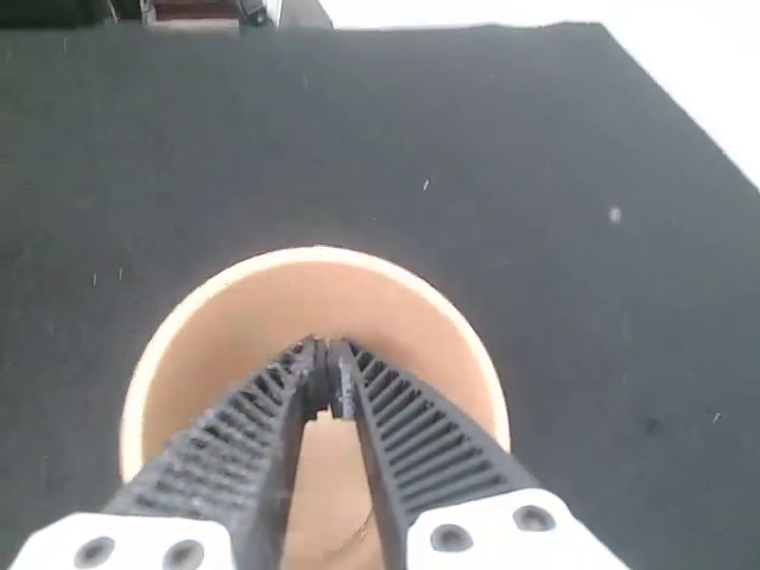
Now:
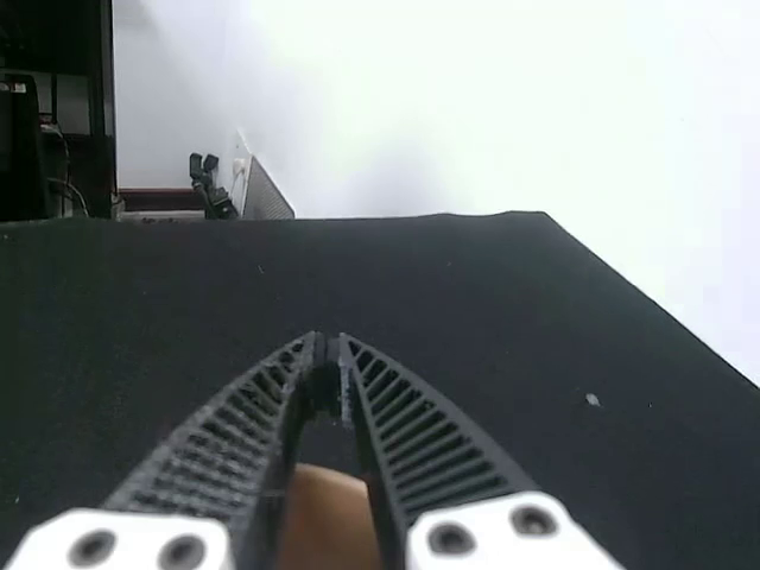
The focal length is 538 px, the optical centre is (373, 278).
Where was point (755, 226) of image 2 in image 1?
out of view
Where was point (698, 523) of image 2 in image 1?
[675, 335]
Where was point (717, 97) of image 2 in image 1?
out of view
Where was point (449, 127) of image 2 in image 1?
out of view
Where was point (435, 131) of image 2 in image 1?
out of view
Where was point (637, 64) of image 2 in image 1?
out of view
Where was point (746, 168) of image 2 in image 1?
out of view
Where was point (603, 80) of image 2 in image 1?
out of view
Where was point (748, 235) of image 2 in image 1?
out of view
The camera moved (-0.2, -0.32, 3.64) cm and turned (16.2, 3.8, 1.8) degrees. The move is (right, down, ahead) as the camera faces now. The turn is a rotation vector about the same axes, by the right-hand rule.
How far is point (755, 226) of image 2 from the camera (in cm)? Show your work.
Same point in image 1: out of view, so can't triangulate
Depth ≈ 39.1 cm
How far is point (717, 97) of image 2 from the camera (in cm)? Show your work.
Same point in image 1: out of view, so can't triangulate
Depth ≈ 40.1 cm
